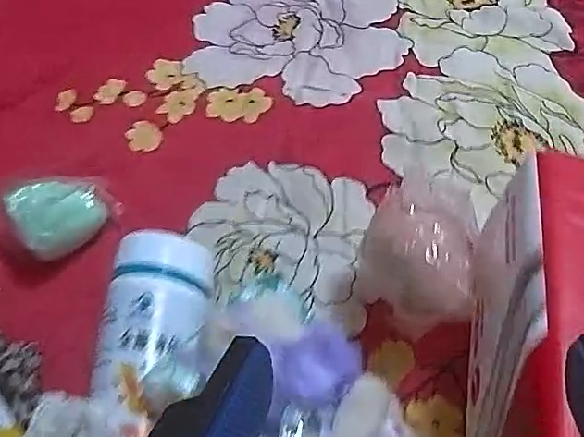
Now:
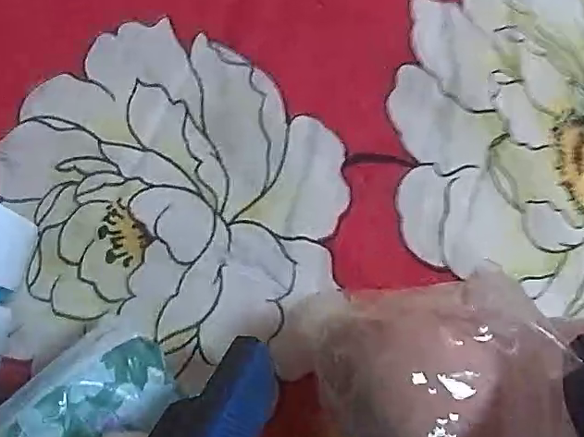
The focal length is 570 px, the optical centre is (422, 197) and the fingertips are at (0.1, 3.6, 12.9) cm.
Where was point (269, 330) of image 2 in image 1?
[349, 279]
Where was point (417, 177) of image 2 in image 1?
[410, 186]
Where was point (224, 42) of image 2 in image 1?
[284, 161]
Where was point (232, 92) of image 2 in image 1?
[297, 181]
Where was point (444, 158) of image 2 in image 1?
[424, 172]
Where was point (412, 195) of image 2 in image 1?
[410, 195]
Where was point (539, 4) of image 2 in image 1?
[461, 73]
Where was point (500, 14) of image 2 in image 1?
[436, 89]
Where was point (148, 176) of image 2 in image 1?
[265, 231]
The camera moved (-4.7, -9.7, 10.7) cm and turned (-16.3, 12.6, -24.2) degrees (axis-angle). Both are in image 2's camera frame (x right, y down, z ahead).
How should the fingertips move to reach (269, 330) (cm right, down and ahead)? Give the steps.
Same point in image 1: (349, 279)
Lens distortion: small
Corrected for the turn = (349, 279) rotated by (16.3, -12.6, 24.2) degrees = (223, 52)
Parallax in y = 52 - 330 = -278 px
Pixels from centre = 52 - 197 = -145 px
Depth = (focal length · move down - pixels from centre · move ahead) / parallax = (570 · (-9.7) - (-145) · 10.7) / (-278) = (-5529 - (-1551.5)) / (-278) = -3977.5 / (-278) = 14.3 cm
Right of the camera ≈ -4.0 cm
Down from the camera ≈ 3.5 cm
Offset = (right, down, depth) - fingertips = (-4.0, 3.5, 14.3) - (0.1, 3.6, 12.9) = (-4.1, -0.1, 1.4) cm
Is that point where the fingertips would close? maybe
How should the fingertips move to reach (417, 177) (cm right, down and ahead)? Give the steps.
Same point in image 1: (410, 186)
Lens distortion: small
Corrected for the turn = (410, 186) rotated by (16.3, -12.6, 24.2) degrees = (323, -12)
Parallax in y = -12 - 177 = -189 px
Pixels from centre = -12 - 197 = -209 px
Depth = (focal length · move down - pixels from centre · move ahead) / parallax = (570 · (-9.7) - (-209) · 10.7) / (-189) = (-5529 - (-2236.3)) / (-189) = -3292.7 / (-189) = 17.4 cm
Right of the camera = (x - centre x) · depth / focal length = (417 - 422) · 17.4 / 570 = -0.2 cm
Down from the camera = (y - centre y) · depth / focal length = (177 - 197) · 17.4 / 570 = -0.6 cm
Offset = (right, down, depth) - fingertips = (-0.2, -0.6, 17.4) - (0.1, 3.6, 12.9) = (-0.3, -4.2, 4.5) cm
Is that point where the fingertips would close? no
